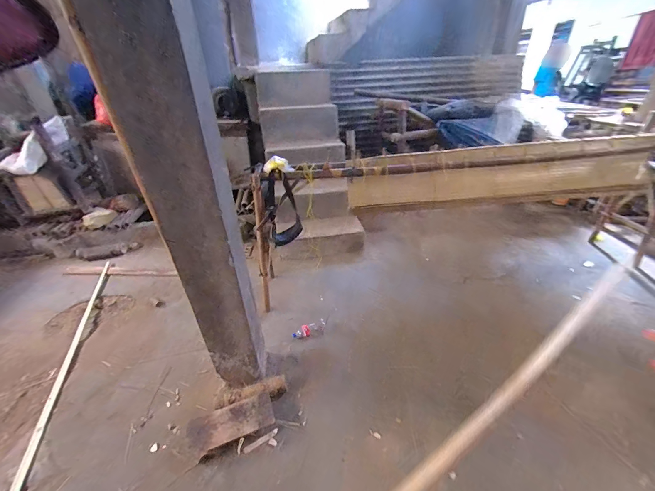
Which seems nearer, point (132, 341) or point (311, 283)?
point (132, 341)

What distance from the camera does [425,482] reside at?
30.9cm

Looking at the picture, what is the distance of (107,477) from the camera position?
3.697ft

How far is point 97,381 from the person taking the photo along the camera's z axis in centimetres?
145.1

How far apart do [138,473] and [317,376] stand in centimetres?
80.3

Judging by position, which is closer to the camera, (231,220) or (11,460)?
(231,220)

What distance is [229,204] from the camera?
3.434ft

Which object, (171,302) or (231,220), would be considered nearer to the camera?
(231,220)

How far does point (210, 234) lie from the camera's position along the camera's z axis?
1044 millimetres

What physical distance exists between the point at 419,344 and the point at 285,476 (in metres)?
0.83

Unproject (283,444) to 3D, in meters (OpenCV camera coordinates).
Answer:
(-0.184, 0.837, 1.226)

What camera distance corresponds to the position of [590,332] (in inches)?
64.43

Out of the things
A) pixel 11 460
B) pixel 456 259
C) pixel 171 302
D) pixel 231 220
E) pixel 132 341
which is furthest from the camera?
pixel 456 259

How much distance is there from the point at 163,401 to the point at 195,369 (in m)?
0.19

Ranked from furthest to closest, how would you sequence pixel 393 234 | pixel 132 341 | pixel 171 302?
pixel 393 234 > pixel 171 302 > pixel 132 341

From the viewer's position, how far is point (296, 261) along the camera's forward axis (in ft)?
7.15

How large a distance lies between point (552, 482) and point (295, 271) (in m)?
1.68

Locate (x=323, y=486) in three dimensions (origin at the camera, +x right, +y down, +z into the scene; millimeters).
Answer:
(-17, 919, 1111)

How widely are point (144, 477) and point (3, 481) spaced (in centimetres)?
50.9

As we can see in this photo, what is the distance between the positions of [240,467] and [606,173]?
250.7cm

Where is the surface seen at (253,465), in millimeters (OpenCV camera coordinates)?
(-297, 879, 1168)

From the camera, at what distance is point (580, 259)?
7.155ft

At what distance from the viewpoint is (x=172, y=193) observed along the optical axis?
3.069 feet
